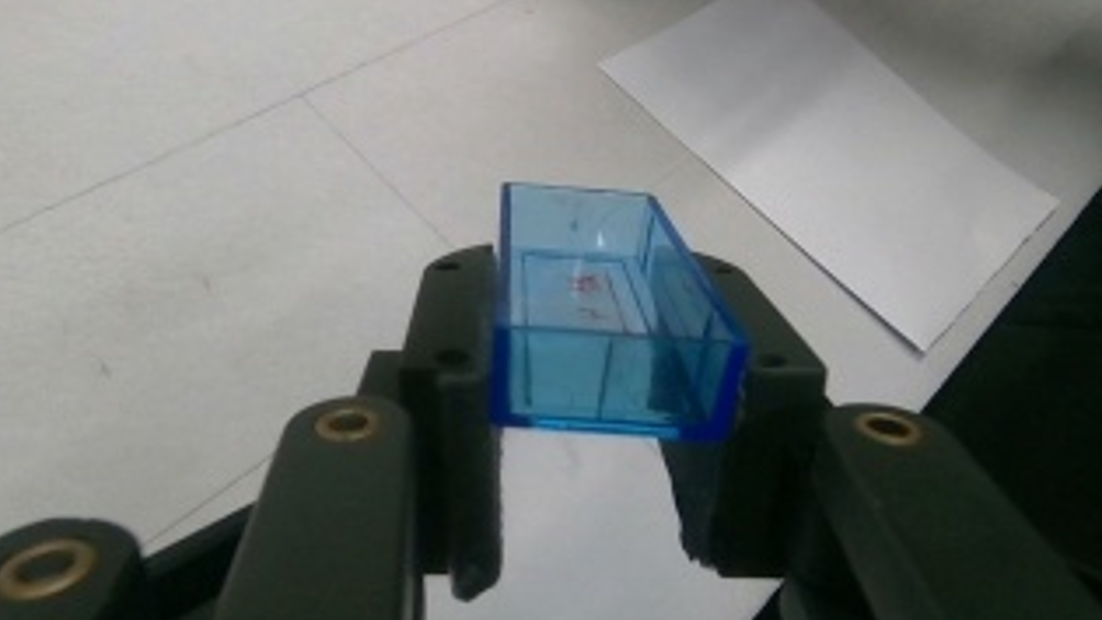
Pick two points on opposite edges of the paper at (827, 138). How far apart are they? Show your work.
Actual span ≈ 14.5 cm
Endpoints: (688, 19), (988, 276)
Apparent span = √((988 - 688)² + (276 - 19)²) = 395 px
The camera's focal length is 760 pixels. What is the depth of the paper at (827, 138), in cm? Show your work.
Depth = focal length × actual span / apparent span = 760 × 14.5 / 395 = 27.9 cm
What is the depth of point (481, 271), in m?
0.111
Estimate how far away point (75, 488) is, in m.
0.168
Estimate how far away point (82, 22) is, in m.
0.230
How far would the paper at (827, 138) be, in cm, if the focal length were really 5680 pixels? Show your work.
Depth = focal length × actual span / apparent span = 5680 × 14.5 / 395 = 208.5 cm
